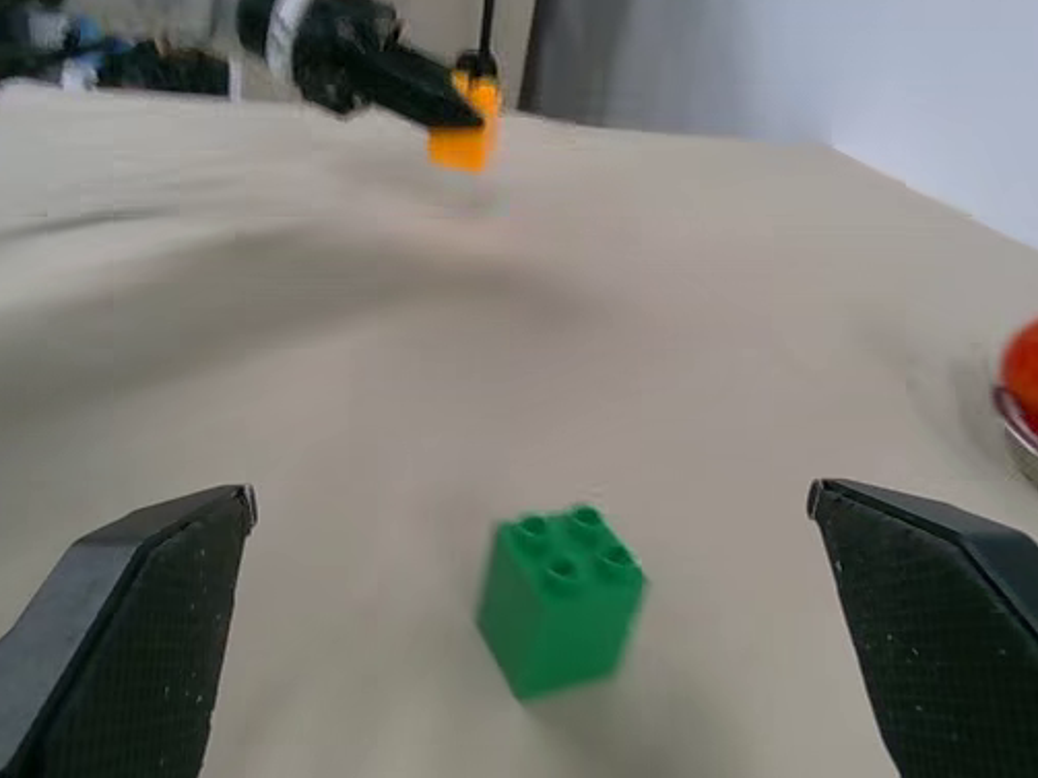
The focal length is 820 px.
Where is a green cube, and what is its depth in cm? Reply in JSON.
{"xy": [562, 591], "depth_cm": 20.0}
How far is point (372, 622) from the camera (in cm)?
23.2
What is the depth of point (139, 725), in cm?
6.9
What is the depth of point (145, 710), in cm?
7.0
